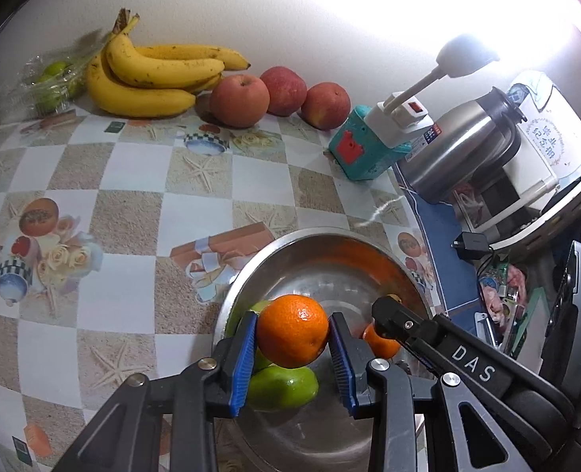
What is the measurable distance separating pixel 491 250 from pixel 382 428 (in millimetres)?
525

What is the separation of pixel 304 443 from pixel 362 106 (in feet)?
1.224

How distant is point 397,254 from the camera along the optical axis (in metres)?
0.293

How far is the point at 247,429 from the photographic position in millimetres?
121

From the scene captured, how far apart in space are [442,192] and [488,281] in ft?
0.724

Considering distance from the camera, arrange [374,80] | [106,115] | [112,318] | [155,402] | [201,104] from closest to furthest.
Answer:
[155,402], [112,318], [106,115], [201,104], [374,80]

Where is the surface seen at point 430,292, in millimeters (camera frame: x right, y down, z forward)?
(197, 76, 294)

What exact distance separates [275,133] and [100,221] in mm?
235

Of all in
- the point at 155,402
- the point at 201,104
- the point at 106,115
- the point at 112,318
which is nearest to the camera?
the point at 155,402

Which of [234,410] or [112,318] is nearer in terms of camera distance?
[234,410]

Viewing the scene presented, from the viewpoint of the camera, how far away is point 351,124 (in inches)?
11.31

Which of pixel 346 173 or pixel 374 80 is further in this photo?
pixel 374 80

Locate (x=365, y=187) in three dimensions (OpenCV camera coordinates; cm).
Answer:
(10.8, -7.1, 33.4)

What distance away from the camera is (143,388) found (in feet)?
0.187

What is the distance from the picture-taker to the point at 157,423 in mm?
54

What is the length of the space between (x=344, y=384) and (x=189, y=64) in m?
0.312

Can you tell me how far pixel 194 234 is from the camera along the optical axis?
19.3 cm

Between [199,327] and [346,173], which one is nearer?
[199,327]

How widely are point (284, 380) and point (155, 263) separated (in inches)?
5.08

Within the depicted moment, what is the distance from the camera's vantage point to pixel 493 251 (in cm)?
38.7

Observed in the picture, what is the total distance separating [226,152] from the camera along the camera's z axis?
9.77 inches

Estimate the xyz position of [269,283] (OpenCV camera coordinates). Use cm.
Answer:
(-1.7, 3.7, 19.0)

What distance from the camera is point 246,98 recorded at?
0.786 feet
